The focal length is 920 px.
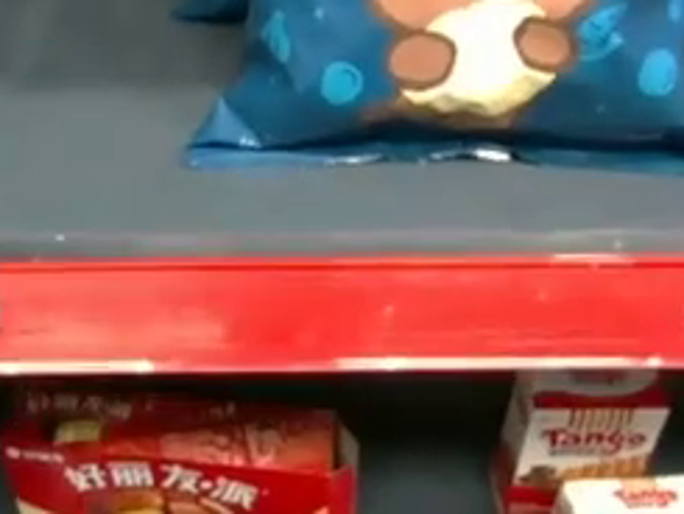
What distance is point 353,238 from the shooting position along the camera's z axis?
12.67 inches

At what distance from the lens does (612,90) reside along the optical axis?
1.111 feet

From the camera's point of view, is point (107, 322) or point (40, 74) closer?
point (107, 322)

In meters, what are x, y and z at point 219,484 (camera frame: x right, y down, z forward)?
(-0.086, 0.160, 0.626)

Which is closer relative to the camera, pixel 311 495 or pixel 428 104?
pixel 428 104

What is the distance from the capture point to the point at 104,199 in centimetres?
33.1

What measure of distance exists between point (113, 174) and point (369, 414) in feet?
1.575

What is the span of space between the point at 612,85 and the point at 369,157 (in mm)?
91

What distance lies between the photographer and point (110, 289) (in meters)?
0.309

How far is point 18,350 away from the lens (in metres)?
0.312

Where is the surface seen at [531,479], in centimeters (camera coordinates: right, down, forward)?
(14.4, 17.0, 69.2)

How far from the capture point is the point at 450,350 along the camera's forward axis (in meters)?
0.327

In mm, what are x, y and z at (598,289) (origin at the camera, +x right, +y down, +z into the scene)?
(90, 12, 325)

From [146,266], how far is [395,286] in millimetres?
86

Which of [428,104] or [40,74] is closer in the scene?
[428,104]

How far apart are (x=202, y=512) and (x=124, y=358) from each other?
0.361 meters

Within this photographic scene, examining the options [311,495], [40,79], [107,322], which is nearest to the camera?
[107,322]

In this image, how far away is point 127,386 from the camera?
65.4cm

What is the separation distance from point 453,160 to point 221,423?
338 mm

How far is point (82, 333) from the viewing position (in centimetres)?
31.2

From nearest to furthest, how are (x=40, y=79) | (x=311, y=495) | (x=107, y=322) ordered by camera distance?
(x=107, y=322) → (x=40, y=79) → (x=311, y=495)

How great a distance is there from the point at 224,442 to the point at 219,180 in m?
0.324

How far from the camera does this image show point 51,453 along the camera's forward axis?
0.622m
